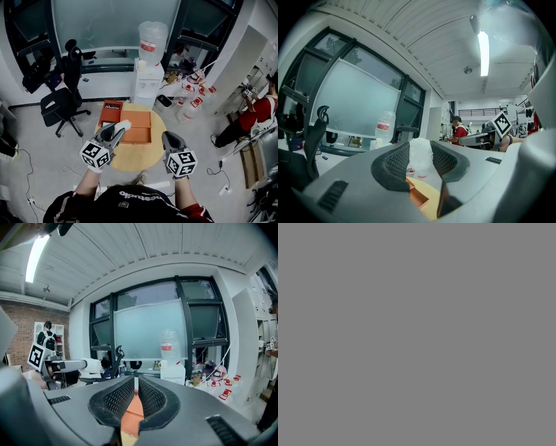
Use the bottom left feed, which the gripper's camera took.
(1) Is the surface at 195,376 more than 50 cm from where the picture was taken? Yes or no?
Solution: yes
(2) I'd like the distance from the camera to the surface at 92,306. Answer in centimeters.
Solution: About 206.9 cm from the camera.
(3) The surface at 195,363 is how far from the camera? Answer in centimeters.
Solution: Its depth is about 143.8 cm.
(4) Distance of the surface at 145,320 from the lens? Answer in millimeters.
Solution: The surface at 145,320 sits about 1536 mm away.
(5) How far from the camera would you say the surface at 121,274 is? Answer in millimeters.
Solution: 1363 mm or so.
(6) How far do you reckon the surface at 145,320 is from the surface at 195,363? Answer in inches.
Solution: Just about 62.7 in.
